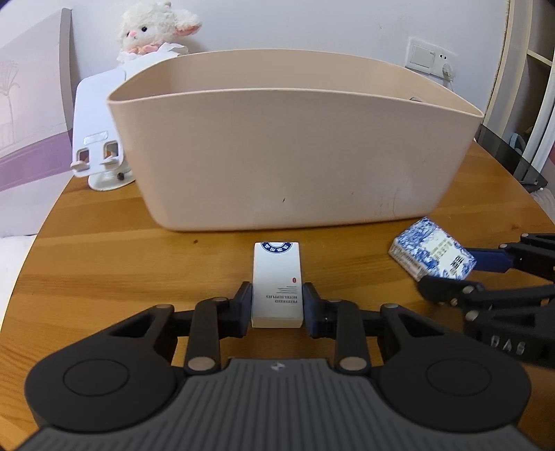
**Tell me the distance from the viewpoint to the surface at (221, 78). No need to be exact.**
0.27 m

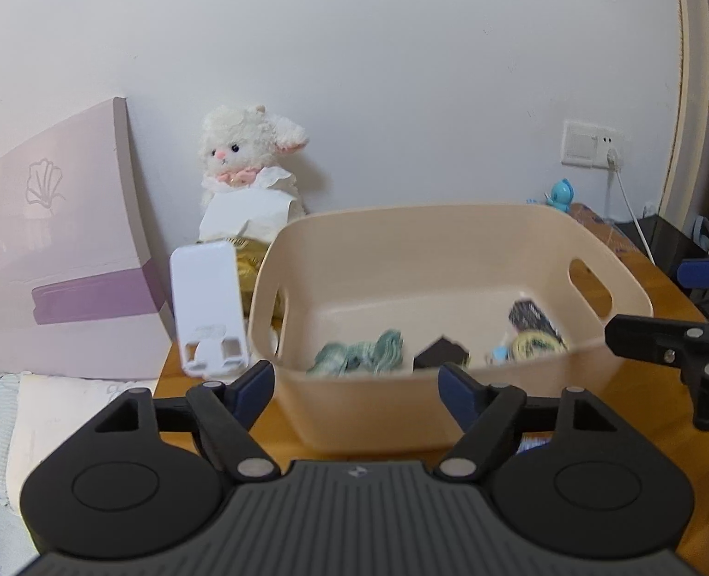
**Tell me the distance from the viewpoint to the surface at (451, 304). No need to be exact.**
0.38 m

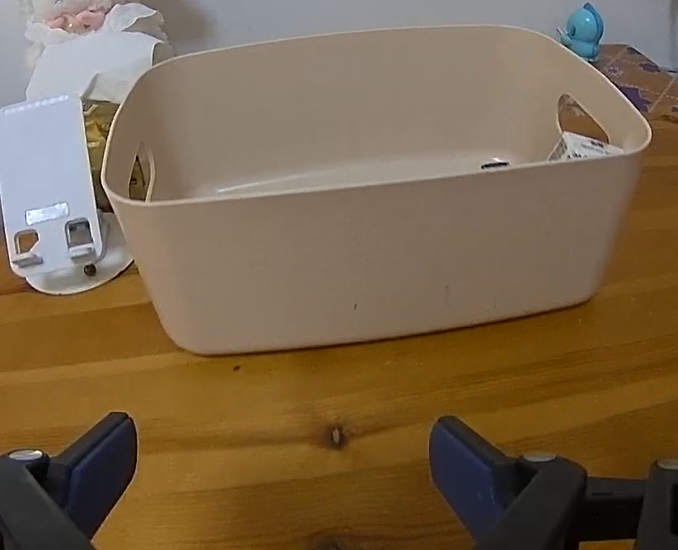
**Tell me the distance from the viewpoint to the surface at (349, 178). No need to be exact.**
0.48 m

